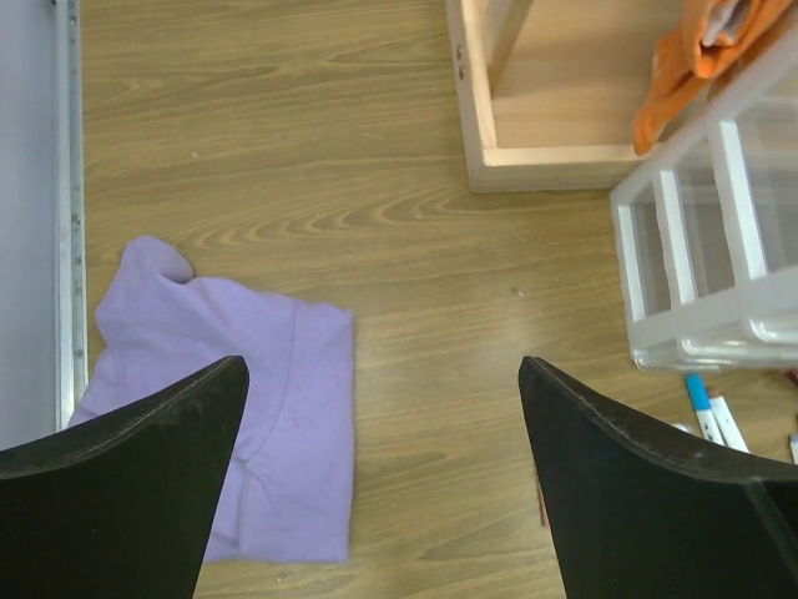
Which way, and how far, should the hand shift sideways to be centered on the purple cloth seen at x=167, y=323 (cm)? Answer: About 17 centimeters to the left.
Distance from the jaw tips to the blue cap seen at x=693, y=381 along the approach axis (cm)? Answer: Approximately 14 centimeters.
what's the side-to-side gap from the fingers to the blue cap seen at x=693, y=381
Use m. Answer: Something like 0.26 meters to the right.
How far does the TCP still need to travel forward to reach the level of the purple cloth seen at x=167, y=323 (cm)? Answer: Around 14 centimeters forward.
